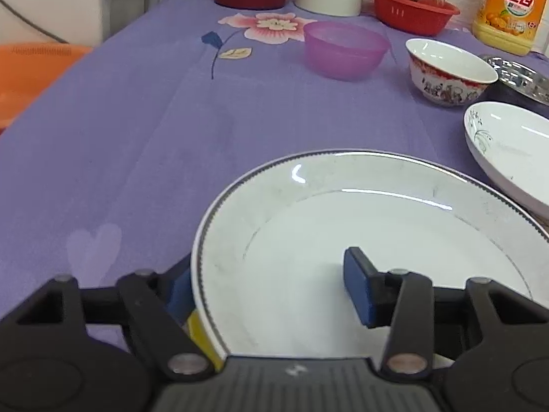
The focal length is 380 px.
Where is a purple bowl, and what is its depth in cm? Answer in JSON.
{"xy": [346, 49], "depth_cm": 37.2}
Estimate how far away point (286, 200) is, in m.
0.172
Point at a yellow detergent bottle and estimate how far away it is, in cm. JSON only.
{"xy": [514, 1], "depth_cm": 62.7}
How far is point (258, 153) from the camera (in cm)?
27.6
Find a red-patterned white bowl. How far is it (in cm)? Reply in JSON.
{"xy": [448, 74], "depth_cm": 34.5}
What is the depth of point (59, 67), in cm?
58.3
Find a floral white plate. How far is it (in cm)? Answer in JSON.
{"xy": [539, 162], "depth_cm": 33.1}
